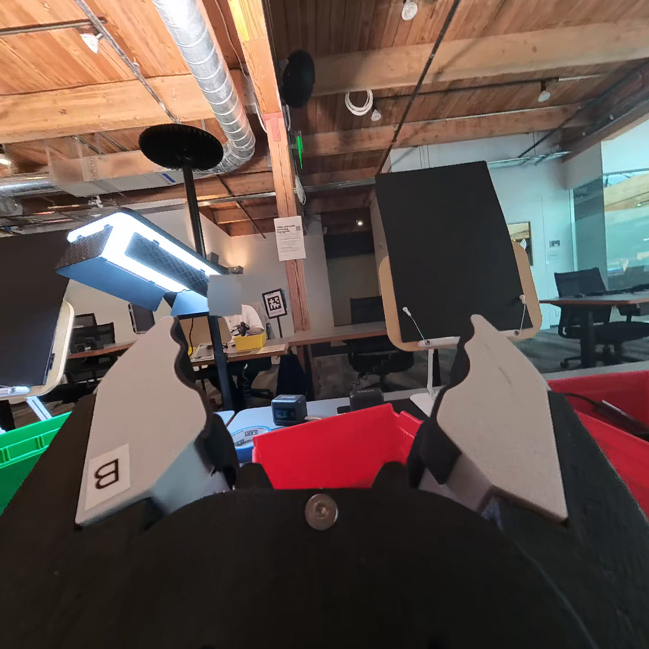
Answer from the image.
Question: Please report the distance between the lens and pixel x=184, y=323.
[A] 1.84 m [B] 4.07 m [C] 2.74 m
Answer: A

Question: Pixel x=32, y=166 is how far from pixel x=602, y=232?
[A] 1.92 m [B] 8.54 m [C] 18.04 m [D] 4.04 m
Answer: B

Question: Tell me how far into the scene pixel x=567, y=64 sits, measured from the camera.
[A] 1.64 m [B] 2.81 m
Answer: B

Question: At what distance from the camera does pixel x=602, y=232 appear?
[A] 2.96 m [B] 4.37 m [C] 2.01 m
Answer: B

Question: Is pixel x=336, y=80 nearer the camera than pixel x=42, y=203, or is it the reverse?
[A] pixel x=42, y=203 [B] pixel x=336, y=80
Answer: B

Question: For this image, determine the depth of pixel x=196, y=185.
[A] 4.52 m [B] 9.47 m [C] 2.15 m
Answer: A

